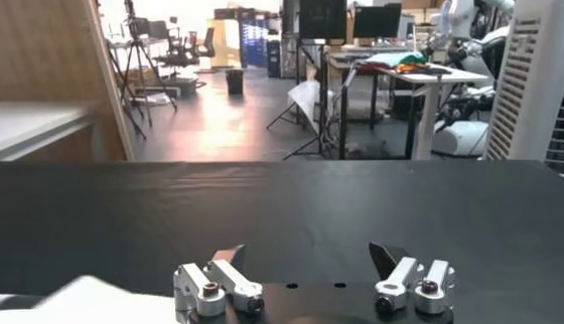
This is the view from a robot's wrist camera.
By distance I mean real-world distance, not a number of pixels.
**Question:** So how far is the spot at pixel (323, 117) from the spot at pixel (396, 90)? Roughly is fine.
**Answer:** ~71 in

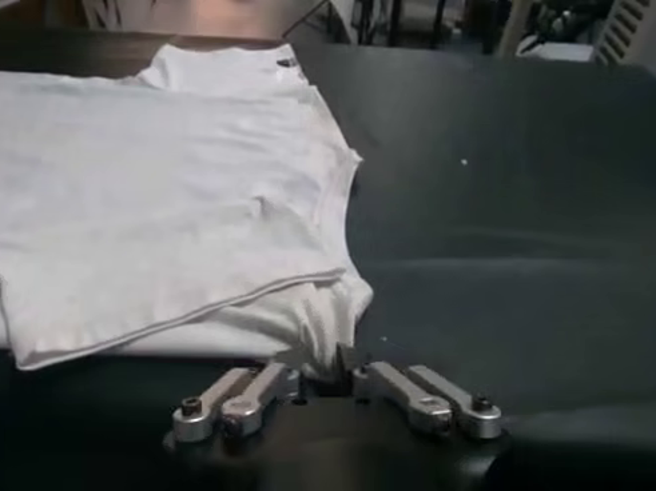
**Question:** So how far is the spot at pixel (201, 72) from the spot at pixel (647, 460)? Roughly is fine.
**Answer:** ~21 in

